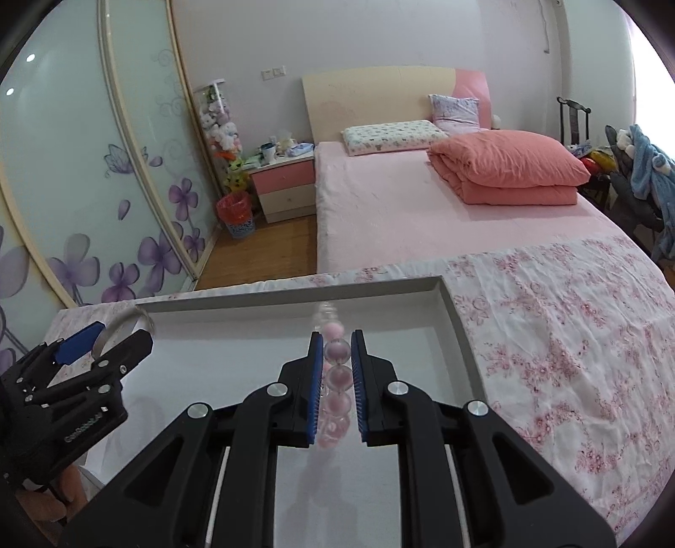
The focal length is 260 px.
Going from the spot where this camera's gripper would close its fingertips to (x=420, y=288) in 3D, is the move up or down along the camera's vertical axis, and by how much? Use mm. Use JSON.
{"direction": "up", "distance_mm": 24}

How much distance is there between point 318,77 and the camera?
148.6 centimetres

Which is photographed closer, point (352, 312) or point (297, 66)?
point (352, 312)

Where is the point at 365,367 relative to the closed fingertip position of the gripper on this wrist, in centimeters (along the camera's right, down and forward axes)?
(0.9, -0.4, -4.4)

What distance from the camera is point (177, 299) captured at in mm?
236

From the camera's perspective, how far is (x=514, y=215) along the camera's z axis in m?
0.836

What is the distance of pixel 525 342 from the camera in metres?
0.175

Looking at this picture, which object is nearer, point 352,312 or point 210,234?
point 352,312

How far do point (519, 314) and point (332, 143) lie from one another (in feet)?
6.072

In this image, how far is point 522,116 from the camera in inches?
65.10

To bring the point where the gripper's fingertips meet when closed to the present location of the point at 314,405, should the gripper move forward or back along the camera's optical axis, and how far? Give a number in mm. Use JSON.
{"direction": "back", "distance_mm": 59}

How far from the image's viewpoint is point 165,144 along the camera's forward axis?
49.34 inches

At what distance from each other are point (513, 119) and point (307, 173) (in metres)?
1.993

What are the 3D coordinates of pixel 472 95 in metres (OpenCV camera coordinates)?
(1.087, -1.438, 1.514)

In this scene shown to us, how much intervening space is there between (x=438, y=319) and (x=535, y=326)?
9.9 cm

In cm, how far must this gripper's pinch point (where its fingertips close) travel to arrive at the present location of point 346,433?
7.4

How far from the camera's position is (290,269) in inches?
58.50

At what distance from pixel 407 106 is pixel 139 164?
1.843 metres

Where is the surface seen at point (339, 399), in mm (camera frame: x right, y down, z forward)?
(1, 61, 116)

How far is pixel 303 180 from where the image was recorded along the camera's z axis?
5.637 feet

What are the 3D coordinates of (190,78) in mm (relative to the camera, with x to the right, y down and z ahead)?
(-1156, -1548, 1369)

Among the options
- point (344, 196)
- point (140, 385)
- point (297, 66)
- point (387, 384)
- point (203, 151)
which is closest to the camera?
point (387, 384)

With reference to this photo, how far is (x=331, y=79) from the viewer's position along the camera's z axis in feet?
4.925

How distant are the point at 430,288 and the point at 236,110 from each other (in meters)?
2.101

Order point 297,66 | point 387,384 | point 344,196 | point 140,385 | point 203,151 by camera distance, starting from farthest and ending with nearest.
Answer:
point 203,151 > point 297,66 > point 344,196 > point 140,385 > point 387,384

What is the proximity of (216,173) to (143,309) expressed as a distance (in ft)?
6.840
